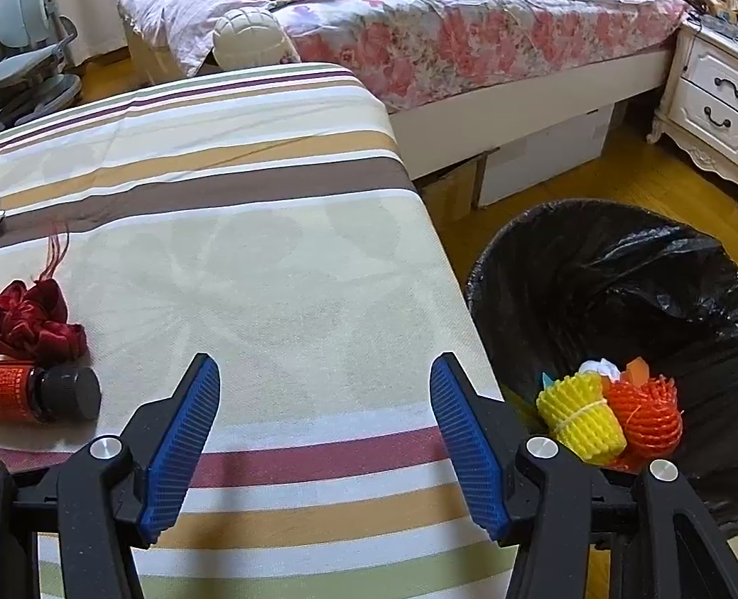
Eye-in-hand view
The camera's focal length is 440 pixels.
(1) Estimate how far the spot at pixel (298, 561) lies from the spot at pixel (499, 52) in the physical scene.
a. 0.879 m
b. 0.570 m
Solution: a
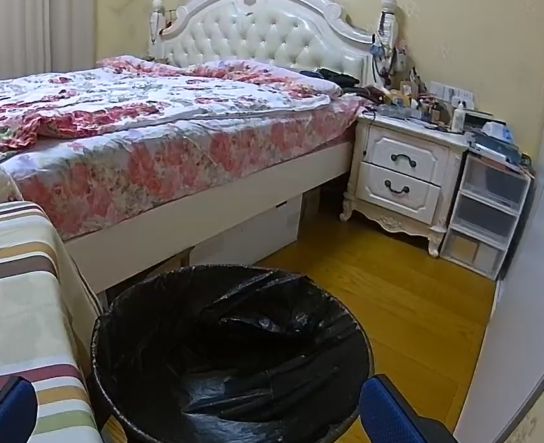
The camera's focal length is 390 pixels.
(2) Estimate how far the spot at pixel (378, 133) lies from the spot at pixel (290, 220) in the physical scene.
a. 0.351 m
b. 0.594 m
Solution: b
